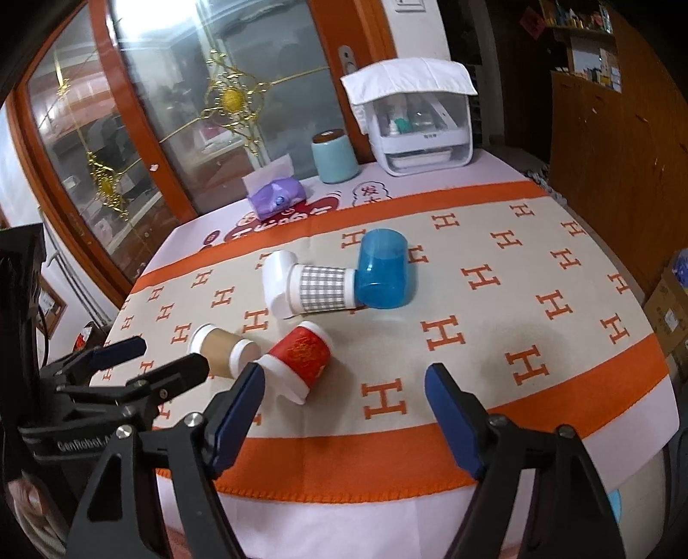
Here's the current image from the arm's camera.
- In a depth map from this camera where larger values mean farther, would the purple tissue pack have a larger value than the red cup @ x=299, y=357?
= yes
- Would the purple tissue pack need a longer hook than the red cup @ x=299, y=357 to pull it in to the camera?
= yes
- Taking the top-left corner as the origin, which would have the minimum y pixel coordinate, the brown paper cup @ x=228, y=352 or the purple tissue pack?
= the purple tissue pack
